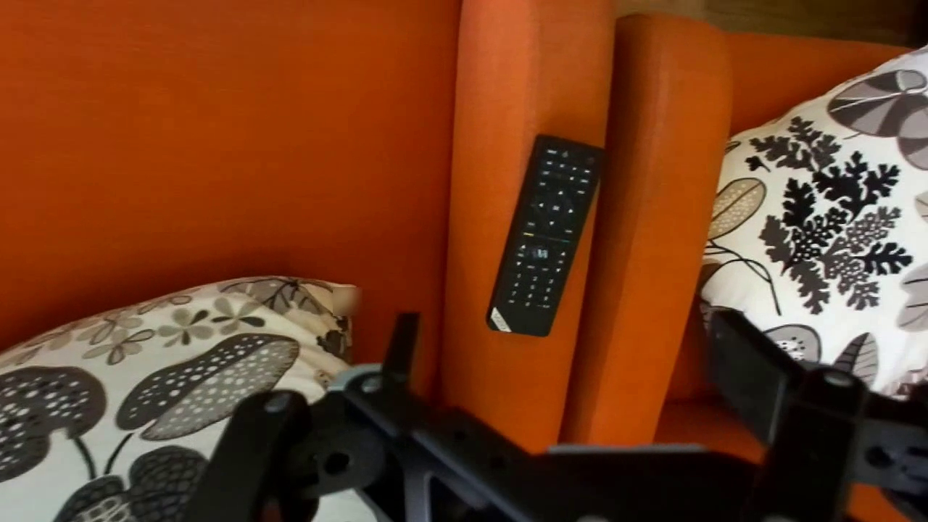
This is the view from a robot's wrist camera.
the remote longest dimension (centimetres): 16.0
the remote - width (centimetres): 5.6
